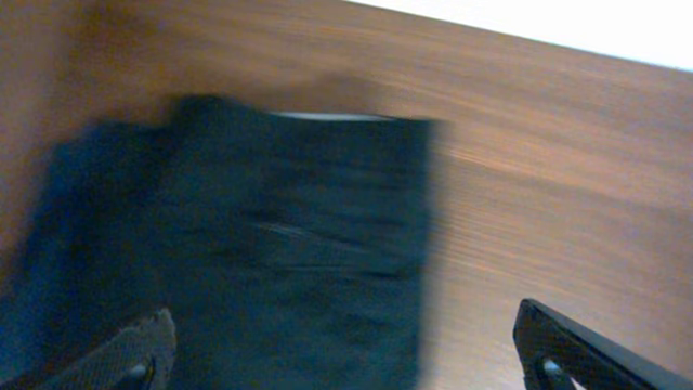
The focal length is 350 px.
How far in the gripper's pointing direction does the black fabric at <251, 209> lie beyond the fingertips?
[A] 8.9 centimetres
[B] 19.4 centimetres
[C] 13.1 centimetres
[B]
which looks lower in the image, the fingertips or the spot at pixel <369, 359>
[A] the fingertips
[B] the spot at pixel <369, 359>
[B]
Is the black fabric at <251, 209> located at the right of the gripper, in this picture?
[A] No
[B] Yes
[A]
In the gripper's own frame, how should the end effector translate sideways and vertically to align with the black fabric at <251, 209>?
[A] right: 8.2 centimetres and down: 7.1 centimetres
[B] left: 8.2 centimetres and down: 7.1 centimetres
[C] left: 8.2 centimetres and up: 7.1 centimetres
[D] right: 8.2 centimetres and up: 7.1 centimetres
[B]
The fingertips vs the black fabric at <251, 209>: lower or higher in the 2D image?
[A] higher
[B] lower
[B]
